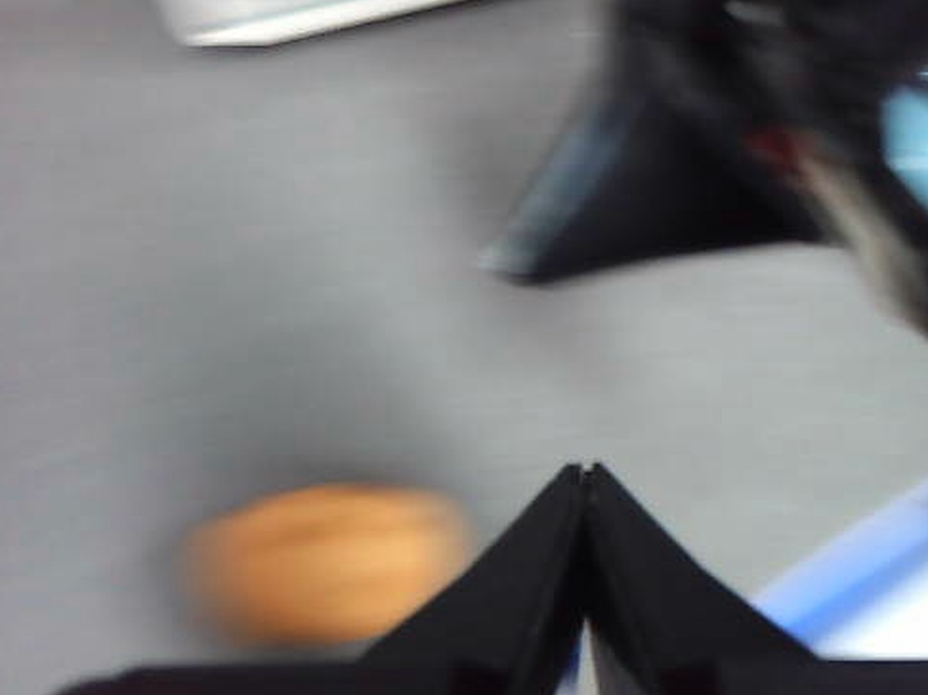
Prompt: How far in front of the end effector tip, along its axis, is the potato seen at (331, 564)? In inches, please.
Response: Approx. 7.5in.

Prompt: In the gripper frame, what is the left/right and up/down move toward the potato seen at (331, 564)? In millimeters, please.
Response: Move 104mm to the left and 147mm down.

